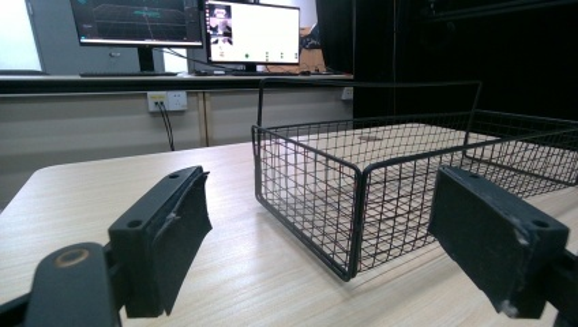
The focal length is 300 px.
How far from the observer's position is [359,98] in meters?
1.335

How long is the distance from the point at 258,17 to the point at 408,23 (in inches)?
21.85

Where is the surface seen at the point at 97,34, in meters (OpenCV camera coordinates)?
(-0.590, -0.397, 0.902)

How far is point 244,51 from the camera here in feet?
3.476

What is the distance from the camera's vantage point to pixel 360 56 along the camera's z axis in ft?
4.215

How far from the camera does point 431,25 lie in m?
1.026

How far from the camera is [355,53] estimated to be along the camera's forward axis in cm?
128.5

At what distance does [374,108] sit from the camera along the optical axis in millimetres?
1270

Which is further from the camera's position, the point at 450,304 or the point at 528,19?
the point at 528,19

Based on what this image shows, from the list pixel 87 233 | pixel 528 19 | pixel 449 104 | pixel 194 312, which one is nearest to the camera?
pixel 194 312

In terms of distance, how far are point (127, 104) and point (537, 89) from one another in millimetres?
1207

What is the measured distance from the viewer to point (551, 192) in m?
0.343

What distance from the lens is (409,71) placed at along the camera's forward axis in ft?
3.692

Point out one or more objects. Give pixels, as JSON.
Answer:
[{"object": "basket", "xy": [307, 184]}]

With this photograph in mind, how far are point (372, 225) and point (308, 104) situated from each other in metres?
1.067

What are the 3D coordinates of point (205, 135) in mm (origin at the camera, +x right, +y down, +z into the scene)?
(-306, -103, 1077)

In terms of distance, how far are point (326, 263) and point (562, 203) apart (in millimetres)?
289

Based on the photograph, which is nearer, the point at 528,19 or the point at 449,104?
the point at 528,19
